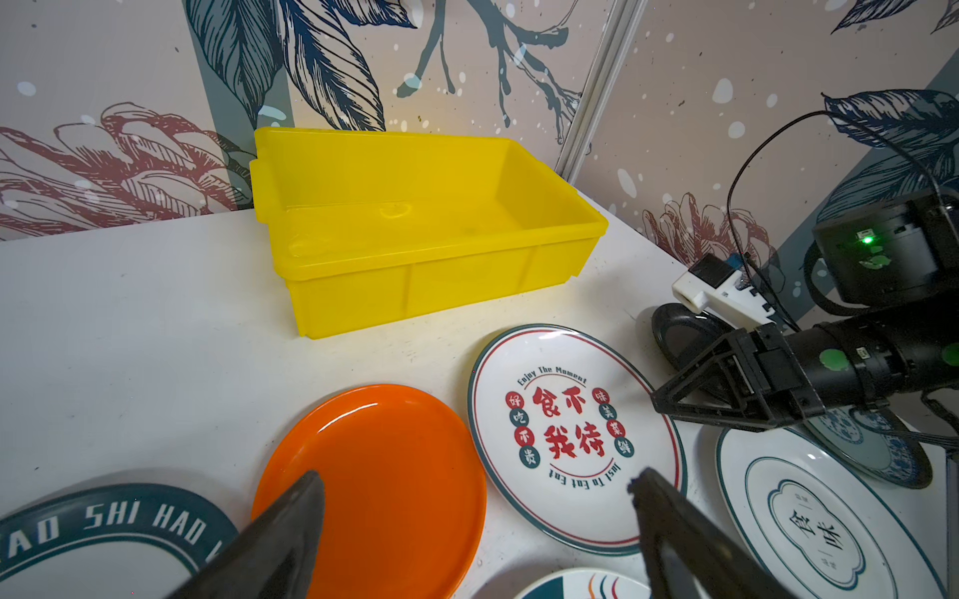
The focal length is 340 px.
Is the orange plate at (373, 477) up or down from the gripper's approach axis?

down

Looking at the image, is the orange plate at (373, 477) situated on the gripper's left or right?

left

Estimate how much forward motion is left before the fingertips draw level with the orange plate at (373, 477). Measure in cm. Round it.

10

